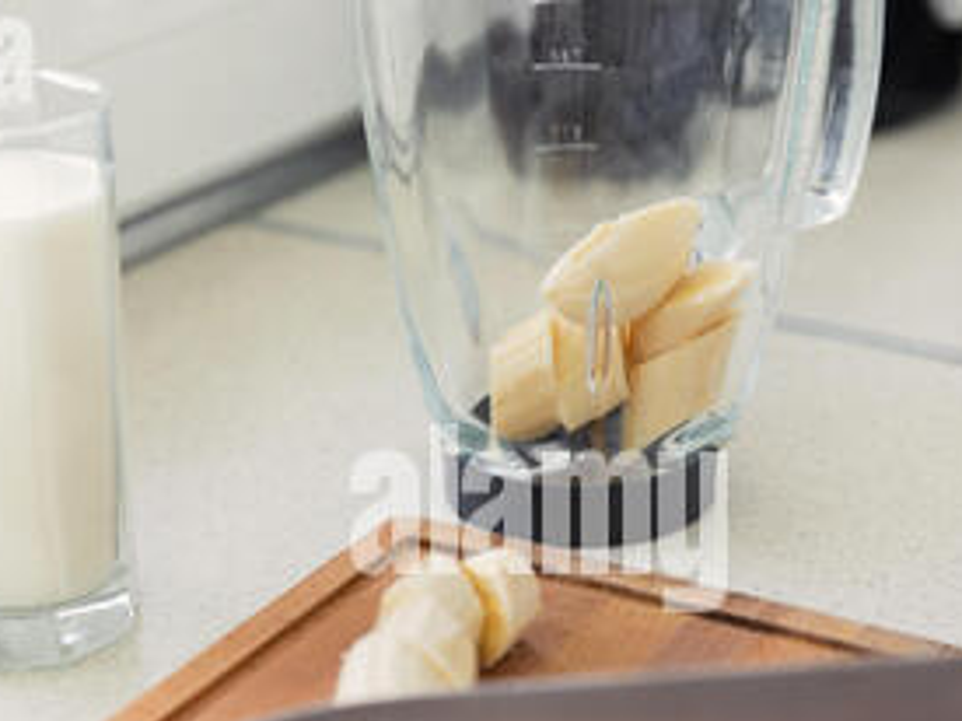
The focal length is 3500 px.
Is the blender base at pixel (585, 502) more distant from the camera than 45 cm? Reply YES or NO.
YES
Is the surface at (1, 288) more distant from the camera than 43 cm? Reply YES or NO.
YES
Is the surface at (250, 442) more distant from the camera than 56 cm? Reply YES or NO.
YES
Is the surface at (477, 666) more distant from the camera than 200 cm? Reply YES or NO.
NO
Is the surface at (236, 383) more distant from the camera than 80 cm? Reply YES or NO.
YES
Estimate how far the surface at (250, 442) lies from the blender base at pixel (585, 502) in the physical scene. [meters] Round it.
0.14
